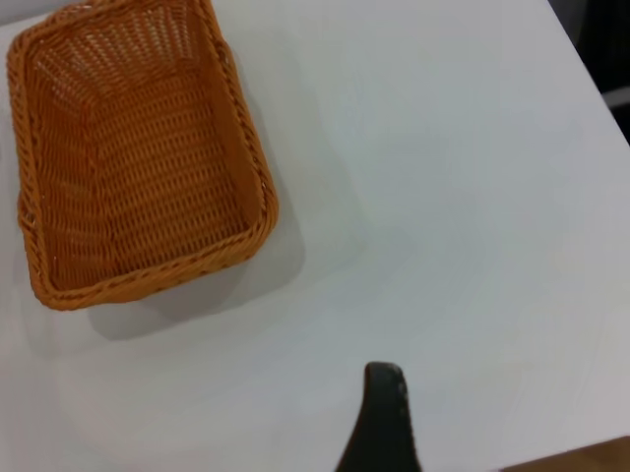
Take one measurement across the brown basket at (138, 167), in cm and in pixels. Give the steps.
True size ≈ 19.8 cm
Edge pixels: (18, 180), (246, 107)
Apparent size = √((246 - 18)² + (180 - 107)²) = 239 px
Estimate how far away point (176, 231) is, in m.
0.56
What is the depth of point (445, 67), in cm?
58.9
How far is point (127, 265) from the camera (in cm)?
54.9
